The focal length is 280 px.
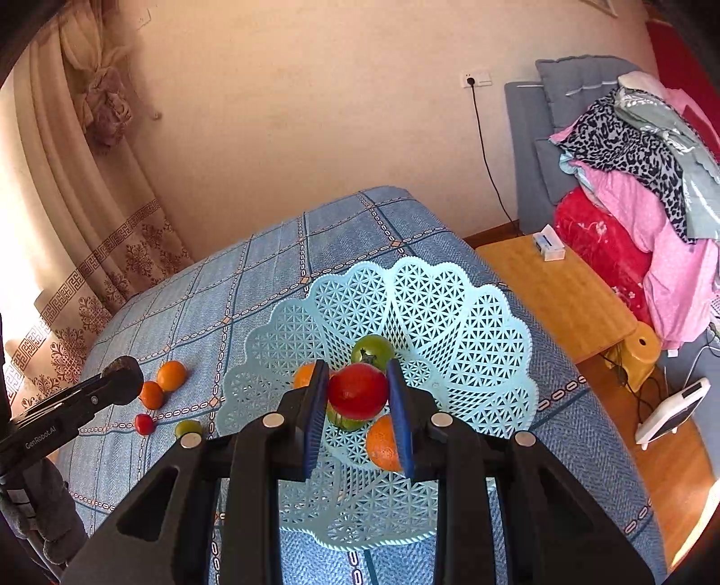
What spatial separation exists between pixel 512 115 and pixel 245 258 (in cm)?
135.3

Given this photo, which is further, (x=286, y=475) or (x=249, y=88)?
(x=249, y=88)

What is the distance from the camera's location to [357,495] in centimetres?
14.2

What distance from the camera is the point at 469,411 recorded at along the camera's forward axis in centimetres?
15.9

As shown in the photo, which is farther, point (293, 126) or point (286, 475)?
point (293, 126)

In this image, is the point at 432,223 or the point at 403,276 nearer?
the point at 403,276

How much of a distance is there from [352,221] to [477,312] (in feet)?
0.948

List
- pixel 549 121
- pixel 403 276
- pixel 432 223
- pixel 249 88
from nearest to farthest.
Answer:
pixel 403 276
pixel 432 223
pixel 249 88
pixel 549 121

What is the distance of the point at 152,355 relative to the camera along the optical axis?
0.350m

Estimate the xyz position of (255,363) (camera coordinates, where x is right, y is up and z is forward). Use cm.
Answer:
(-8.4, -5.6, 21.5)

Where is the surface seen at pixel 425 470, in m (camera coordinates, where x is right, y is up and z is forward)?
(0.018, -0.046, 0.061)

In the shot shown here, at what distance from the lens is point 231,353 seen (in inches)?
11.89

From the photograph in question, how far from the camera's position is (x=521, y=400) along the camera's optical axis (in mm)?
119

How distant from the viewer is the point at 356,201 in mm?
500

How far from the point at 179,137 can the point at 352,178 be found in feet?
2.599

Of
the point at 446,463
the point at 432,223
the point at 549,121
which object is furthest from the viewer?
the point at 549,121

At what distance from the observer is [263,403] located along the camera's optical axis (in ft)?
0.649

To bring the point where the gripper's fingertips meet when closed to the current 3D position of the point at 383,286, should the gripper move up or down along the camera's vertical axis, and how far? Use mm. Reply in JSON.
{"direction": "up", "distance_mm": 45}

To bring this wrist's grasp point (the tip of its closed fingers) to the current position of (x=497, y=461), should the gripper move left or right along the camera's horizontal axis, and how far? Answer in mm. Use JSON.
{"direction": "right", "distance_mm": 38}

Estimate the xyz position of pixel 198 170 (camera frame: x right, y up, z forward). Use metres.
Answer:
(-0.674, 0.538, 0.946)

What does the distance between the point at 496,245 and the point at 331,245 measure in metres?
0.838

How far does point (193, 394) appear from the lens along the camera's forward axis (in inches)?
10.67

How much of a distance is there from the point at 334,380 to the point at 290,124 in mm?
1124

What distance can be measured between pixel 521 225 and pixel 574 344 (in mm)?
1010

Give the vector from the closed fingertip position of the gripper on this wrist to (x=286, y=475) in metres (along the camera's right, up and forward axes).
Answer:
(-0.020, -0.012, -0.067)

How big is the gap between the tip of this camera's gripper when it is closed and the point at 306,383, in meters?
0.080

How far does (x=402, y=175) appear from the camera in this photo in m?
1.145
